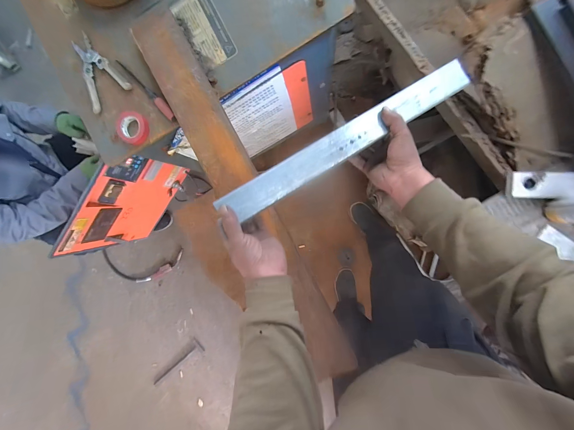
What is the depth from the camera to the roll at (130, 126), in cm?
61.0
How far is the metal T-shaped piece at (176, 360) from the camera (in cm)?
147.6
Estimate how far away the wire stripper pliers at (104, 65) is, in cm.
61.5
